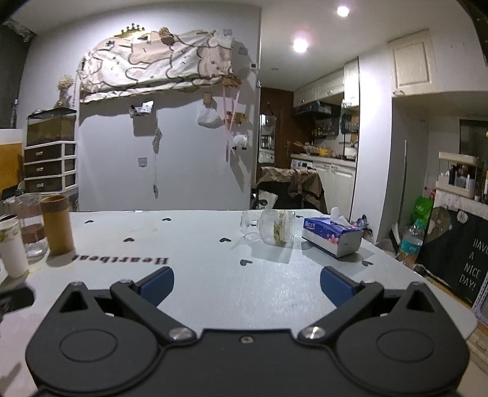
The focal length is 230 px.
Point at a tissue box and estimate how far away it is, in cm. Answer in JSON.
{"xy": [339, 240], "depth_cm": 43.7}
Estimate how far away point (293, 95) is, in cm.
333.2
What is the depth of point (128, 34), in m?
0.952
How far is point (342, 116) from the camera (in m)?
2.761
